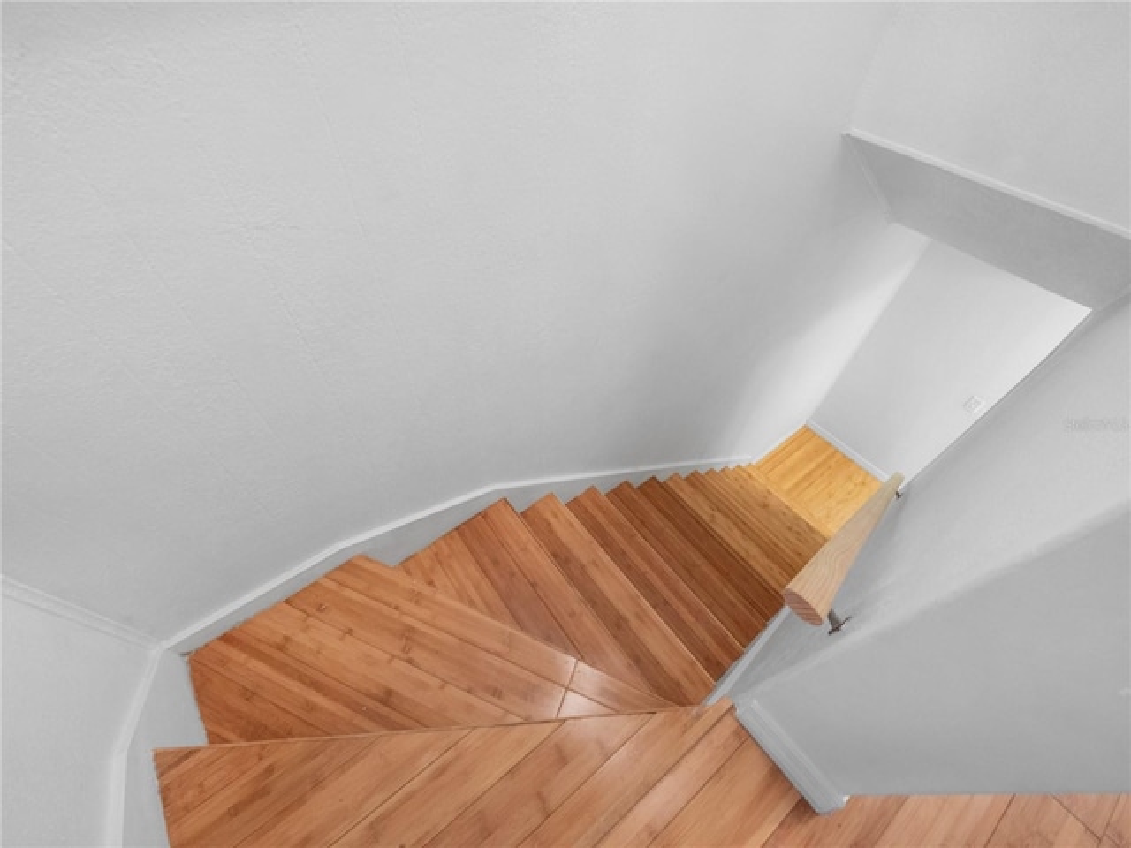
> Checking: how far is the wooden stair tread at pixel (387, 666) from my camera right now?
In this image, the depth of the wooden stair tread at pixel (387, 666) is roughly 4.2 feet.
